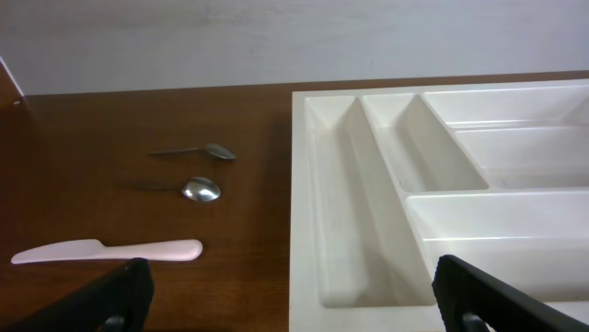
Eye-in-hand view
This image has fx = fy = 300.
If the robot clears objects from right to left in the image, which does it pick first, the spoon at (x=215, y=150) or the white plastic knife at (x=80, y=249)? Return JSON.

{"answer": "the spoon"}

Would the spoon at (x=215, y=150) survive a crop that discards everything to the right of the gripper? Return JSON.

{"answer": "yes"}

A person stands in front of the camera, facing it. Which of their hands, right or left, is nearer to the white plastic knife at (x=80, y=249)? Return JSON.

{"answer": "right"}

